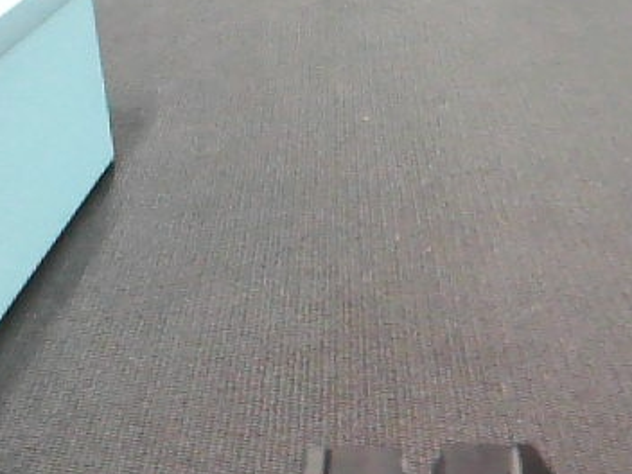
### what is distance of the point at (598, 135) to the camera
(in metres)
0.440

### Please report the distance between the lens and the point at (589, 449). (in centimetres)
26.8

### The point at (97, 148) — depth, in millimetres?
436

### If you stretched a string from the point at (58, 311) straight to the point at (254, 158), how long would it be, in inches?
5.3

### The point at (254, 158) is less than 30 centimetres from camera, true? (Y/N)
N

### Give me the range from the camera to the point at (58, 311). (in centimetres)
35.7

